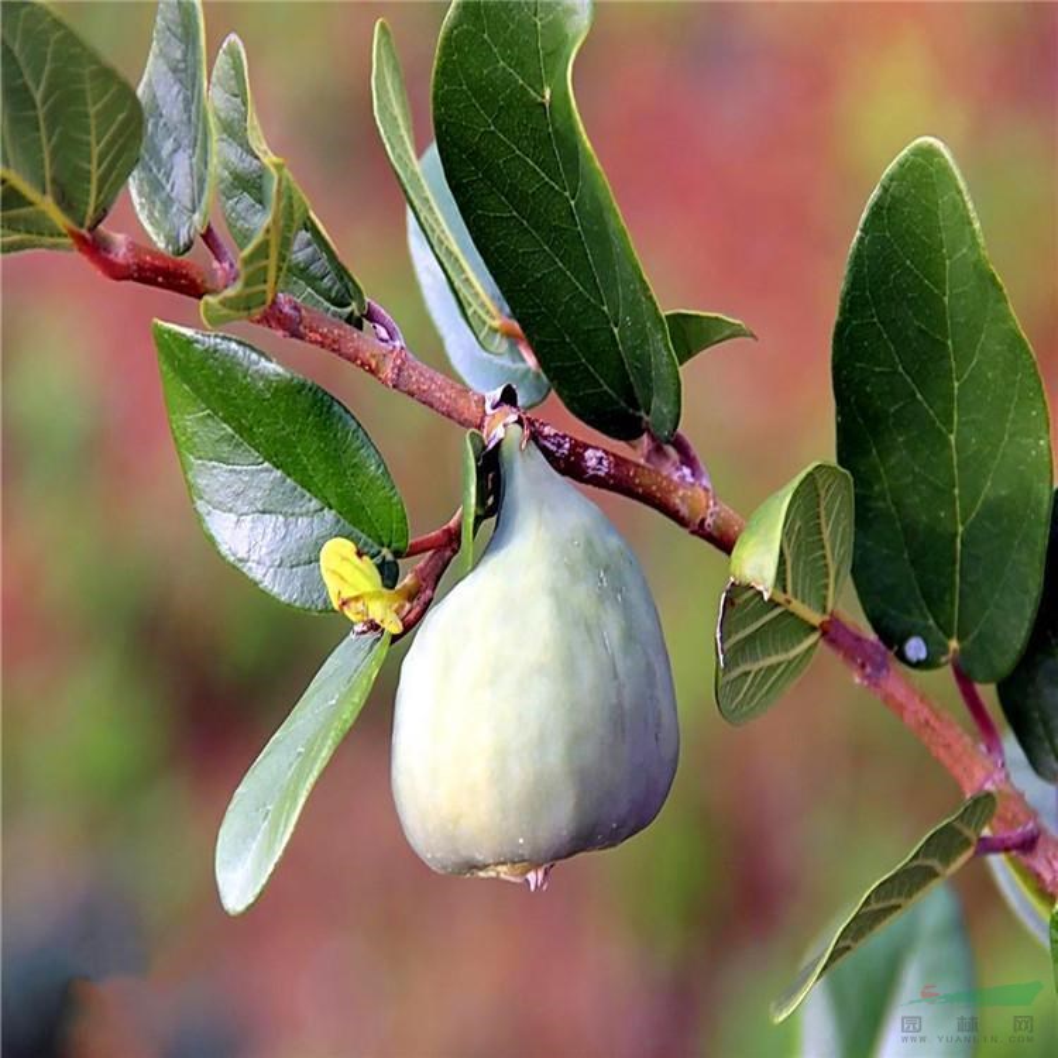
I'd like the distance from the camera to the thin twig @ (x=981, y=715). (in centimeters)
34.6cm.
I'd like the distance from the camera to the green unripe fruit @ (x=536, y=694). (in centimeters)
27.8cm.
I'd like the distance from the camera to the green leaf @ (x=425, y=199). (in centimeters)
31.1cm.
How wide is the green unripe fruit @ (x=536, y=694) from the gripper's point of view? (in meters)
0.037m.
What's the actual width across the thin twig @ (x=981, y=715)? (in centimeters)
0.3cm.
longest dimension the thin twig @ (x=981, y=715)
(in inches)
0.7in.
